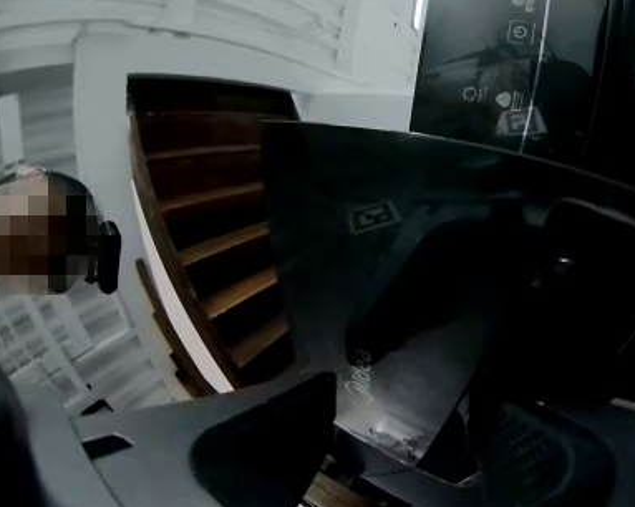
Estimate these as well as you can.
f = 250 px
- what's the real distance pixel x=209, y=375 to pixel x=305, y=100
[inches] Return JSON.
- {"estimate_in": 90.7}
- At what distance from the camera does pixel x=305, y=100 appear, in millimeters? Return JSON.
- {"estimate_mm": 2148}
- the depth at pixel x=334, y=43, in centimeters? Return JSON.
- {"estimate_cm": 238.3}
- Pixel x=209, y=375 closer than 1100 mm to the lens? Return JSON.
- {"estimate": false}
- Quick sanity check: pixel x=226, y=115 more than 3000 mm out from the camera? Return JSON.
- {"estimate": false}
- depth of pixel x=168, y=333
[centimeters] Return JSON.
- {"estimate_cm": 159.4}
